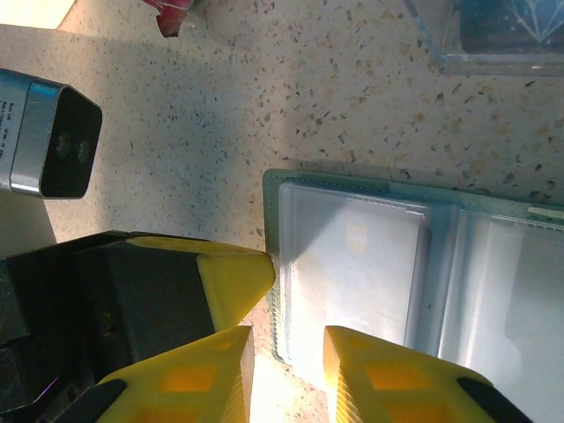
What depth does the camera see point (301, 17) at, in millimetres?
about 134 mm
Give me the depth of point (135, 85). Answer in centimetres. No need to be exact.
about 23 cm
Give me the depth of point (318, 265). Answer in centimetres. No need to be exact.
about 14 cm
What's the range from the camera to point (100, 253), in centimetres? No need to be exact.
about 13 cm
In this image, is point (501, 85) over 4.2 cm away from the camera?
yes
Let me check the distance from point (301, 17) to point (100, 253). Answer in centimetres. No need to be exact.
about 12 cm
